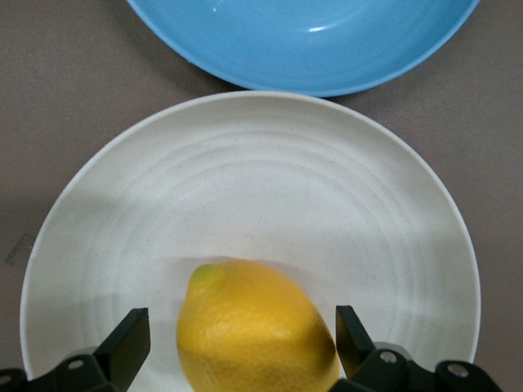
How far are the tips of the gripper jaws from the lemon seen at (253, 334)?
Approx. 1.6 inches.
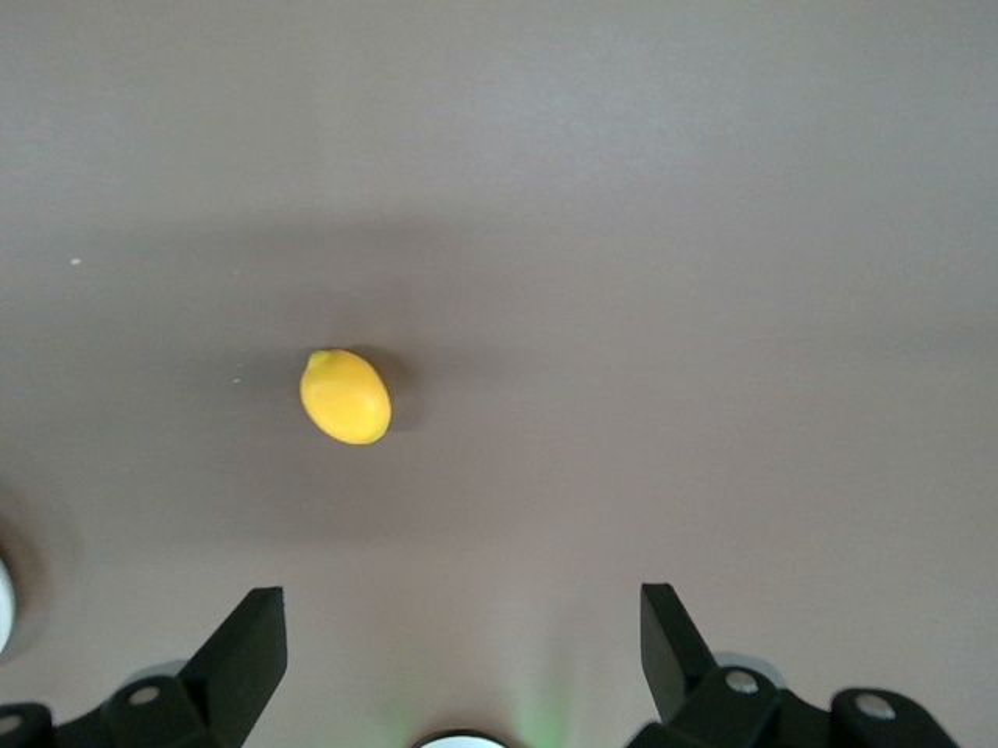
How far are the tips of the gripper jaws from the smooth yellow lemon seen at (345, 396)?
Approx. 13.8 inches.
